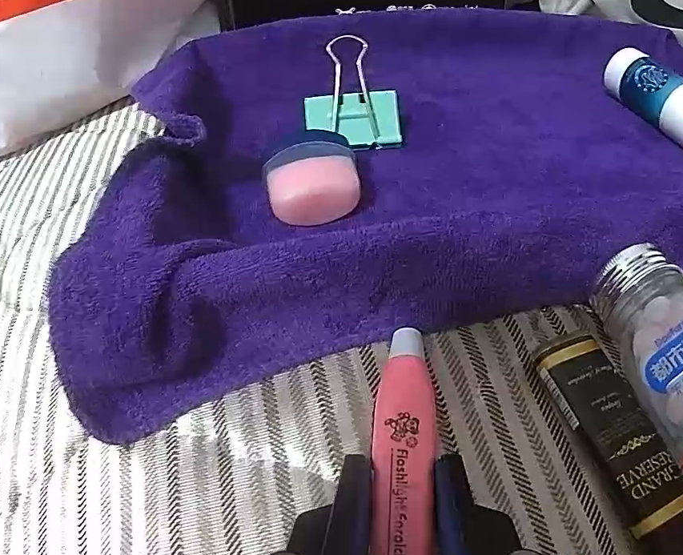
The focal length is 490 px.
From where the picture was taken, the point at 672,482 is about ten centimetres away.
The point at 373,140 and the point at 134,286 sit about thirteen centimetres from each other.
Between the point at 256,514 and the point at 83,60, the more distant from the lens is the point at 83,60.
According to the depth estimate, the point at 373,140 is twenty-one centimetres from the camera.
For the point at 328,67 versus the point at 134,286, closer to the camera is the point at 134,286.
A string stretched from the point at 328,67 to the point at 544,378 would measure twenty-two centimetres.
